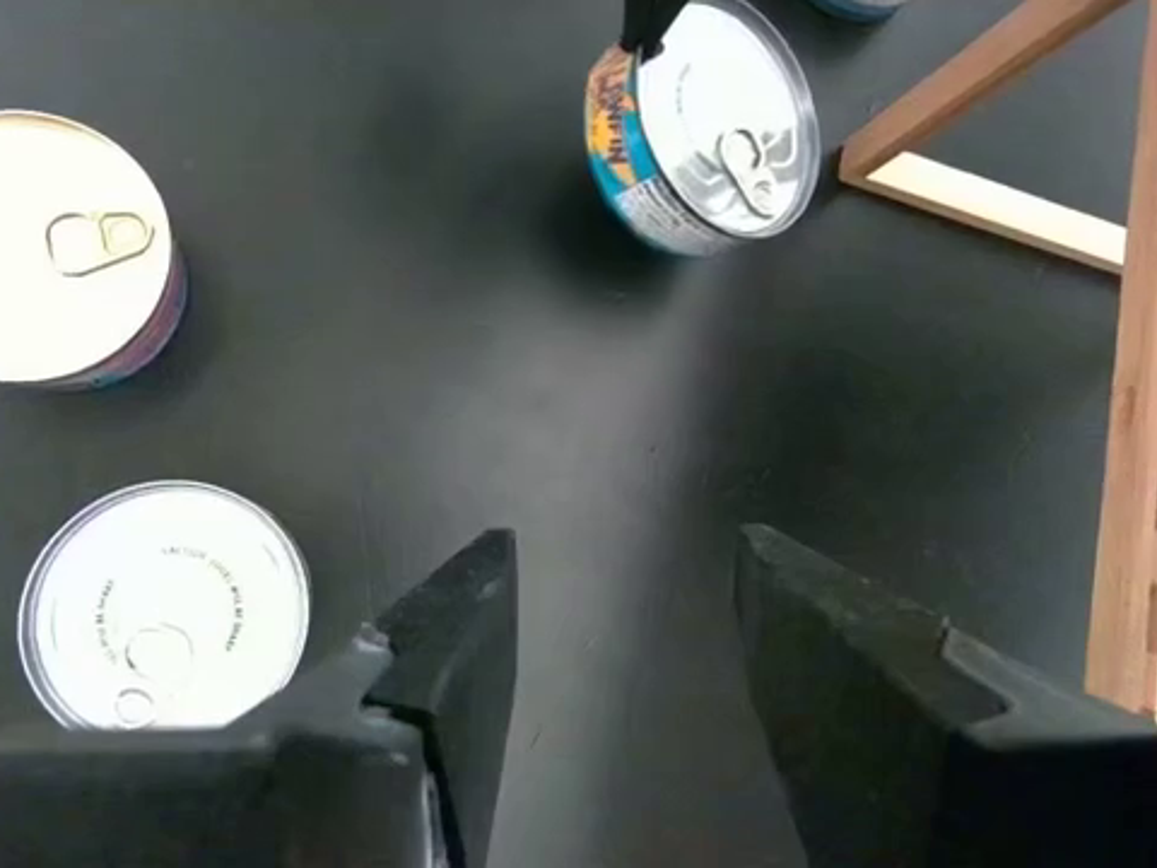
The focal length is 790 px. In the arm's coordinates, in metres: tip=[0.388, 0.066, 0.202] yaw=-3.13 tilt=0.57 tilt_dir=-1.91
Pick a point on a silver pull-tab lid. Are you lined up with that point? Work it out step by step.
Silver pull-tab lid: at (97, 239)
Going straight down, the gripper lands at: (453, 571)
Error right in the picture ≈ -0.120 m
Error up in the picture ≈ 0.101 m
Picture right, in the arm's axes = (cos(yaw), sin(yaw)) = (cos(-3.13), sin(-3.13)) = (-1.000, -0.012)
Picture up, in the arm's axes = (-sin(yaw), cos(yaw)) = (0.012, -1.000)
Move = error right × picture right + error up × picture up = -0.120 × (-1.000, -0.012) + 0.101 × (0.012, -1.000) = (0.121, -0.100) m
New position = tip + move = (0.388, 0.066) + (0.121, -0.100) = (0.509, -0.034) m
Distance to move = √(0.121² + (-0.100)²) = 0.157 m
Lined up (within 0.02 m)? 0.157 ≥ 0.02, so no
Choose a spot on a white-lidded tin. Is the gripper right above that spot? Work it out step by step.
White-lidded tin: at (167, 589)
Going straight down, the gripper lands at: (453, 571)
Error right in the picture ≈ -0.095 m
Error up in the picture ≈ -0.006 m
Picture right, in the arm's axes = (cos(yaw), sin(yaw)) = (cos(-3.13), sin(-3.13)) = (-1.000, -0.012)
Picture up, in the arm's axes = (-sin(yaw), cos(yaw)) = (0.012, -1.000)
Move = error right × picture right + error up × picture up = -0.095 × (-1.000, -0.012) + (-0.006) × (0.012, -1.000) = (0.095, 0.007) m
New position = tip + move = (0.388, 0.066) + (0.095, 0.007) = (0.483, 0.073) m
Distance to move = √(0.095² + 0.007²) = 0.095 m
Lined up (within 0.02 m)? 0.095 ≥ 0.02, so no
